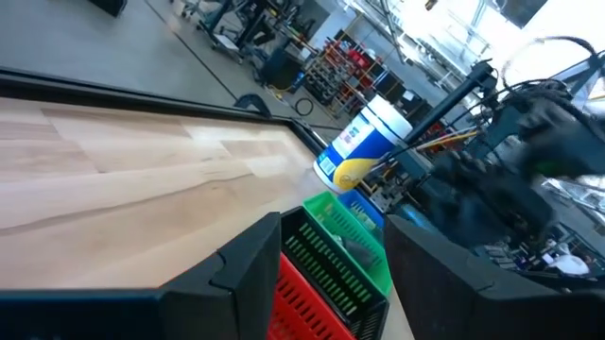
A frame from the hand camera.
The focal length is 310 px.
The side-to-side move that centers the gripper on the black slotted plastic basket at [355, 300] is 49 millimetres to the right.
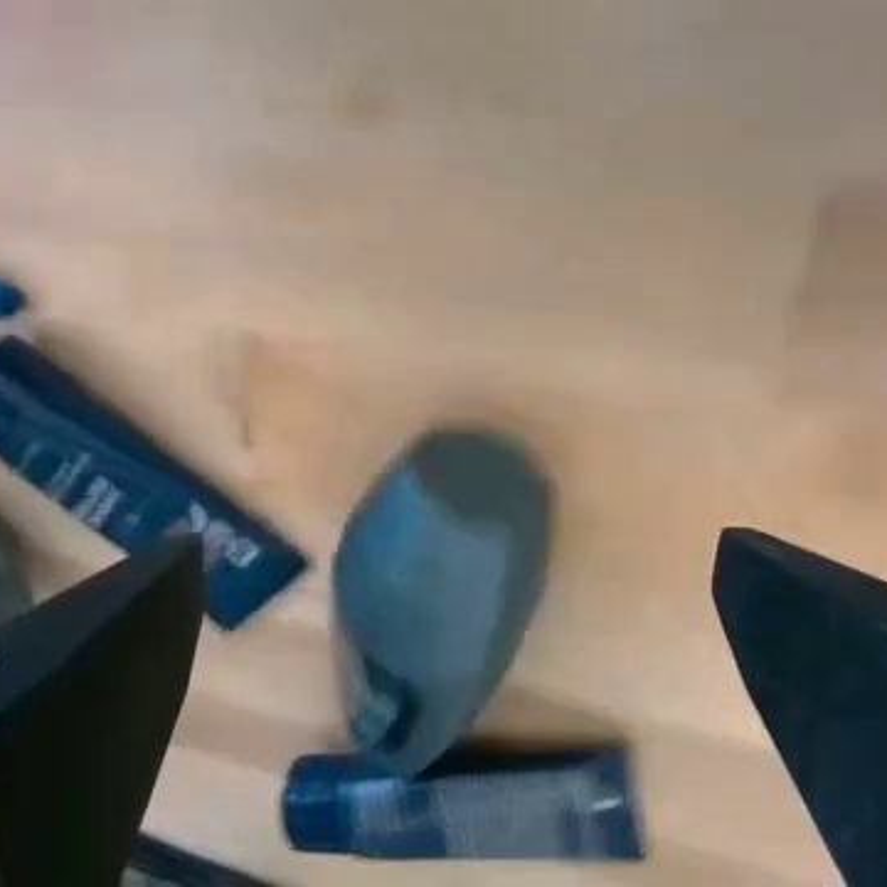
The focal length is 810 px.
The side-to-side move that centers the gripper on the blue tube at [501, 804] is 17 millimetres to the right.
